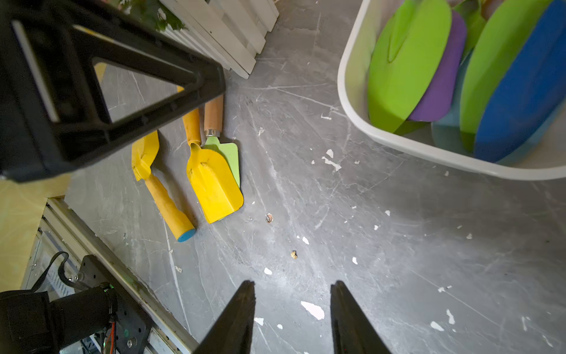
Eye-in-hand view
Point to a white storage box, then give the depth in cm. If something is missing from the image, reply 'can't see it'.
(394, 143), 13.9 cm
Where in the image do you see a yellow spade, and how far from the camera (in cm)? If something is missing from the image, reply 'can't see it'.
(214, 183), 25.2 cm
